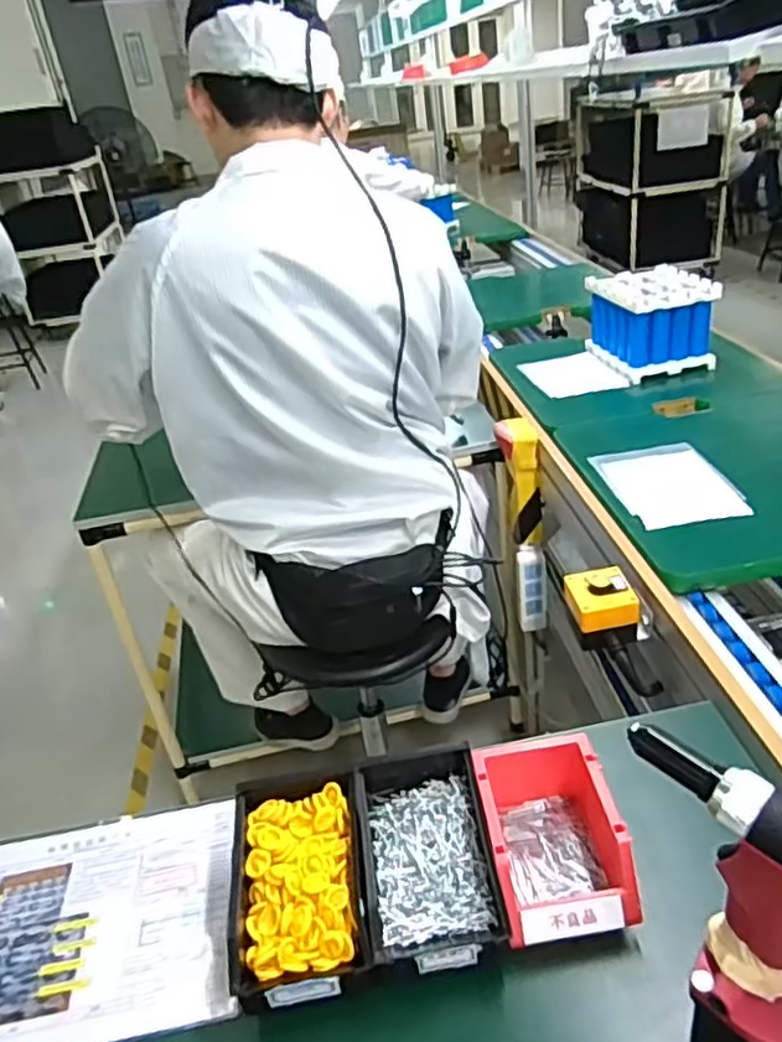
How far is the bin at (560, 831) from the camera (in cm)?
65.0
